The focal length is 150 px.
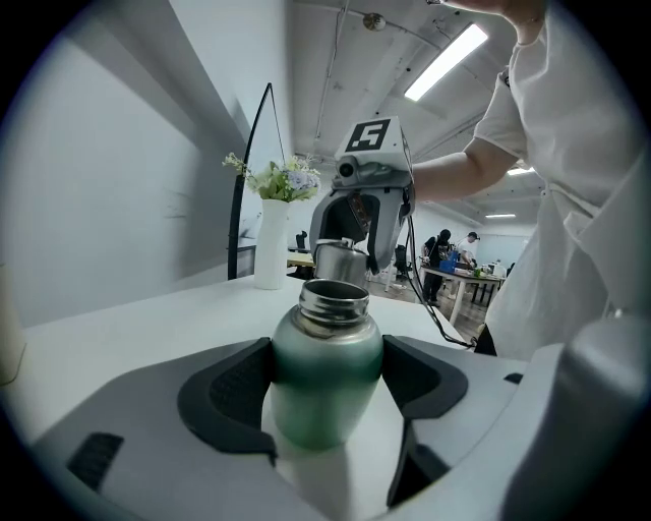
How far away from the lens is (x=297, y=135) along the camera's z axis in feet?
9.22

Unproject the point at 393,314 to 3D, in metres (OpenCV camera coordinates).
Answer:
(0.161, 0.129, 0.344)

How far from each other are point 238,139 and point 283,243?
87.9 cm

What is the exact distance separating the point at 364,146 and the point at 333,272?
0.496 ft

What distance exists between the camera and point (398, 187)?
14.8cm

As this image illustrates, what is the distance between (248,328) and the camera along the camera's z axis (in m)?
0.22

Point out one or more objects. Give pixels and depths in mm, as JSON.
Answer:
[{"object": "bottle", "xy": [326, 383], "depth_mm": 74}]

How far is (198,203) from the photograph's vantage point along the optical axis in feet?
2.16

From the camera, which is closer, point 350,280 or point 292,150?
point 350,280

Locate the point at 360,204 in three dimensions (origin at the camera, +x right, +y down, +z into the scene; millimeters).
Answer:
(45, -76, 193)

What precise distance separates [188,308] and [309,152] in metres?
4.36

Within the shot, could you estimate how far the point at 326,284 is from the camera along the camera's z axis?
107mm

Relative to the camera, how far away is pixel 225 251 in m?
1.05

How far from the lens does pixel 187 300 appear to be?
0.799ft

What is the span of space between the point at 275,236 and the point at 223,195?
84.3cm

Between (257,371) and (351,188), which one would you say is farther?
(351,188)

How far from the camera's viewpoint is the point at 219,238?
935 mm

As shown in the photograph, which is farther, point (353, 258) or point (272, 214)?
point (272, 214)
